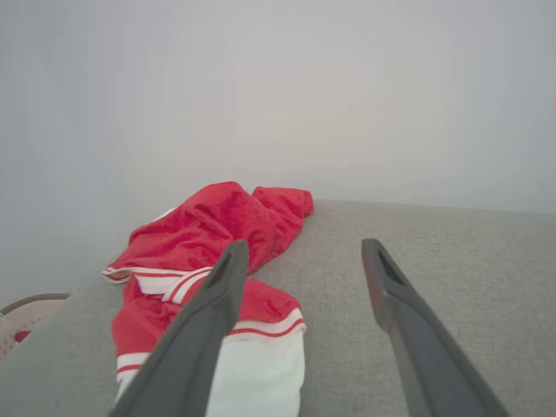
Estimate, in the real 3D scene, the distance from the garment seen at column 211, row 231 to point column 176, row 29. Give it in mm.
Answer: 454 mm
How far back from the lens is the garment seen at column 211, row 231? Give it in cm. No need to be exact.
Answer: 29 cm
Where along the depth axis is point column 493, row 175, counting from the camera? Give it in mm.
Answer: 523 mm
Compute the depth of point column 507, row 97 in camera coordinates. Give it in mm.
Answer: 459 mm
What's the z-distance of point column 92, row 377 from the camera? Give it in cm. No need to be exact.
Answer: 23 cm
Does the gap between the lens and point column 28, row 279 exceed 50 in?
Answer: No
